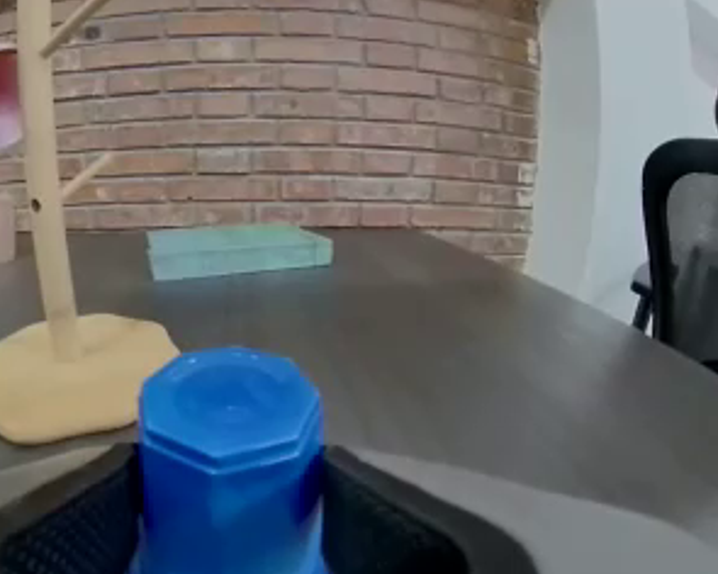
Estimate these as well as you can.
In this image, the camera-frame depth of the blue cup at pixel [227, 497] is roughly 3.3 in.
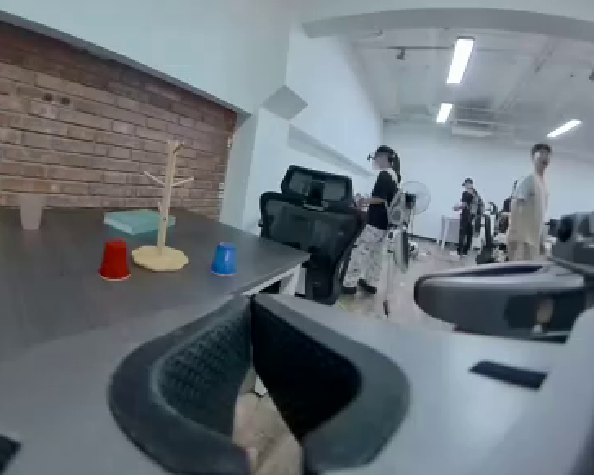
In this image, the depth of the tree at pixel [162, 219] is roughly 23.9 in.
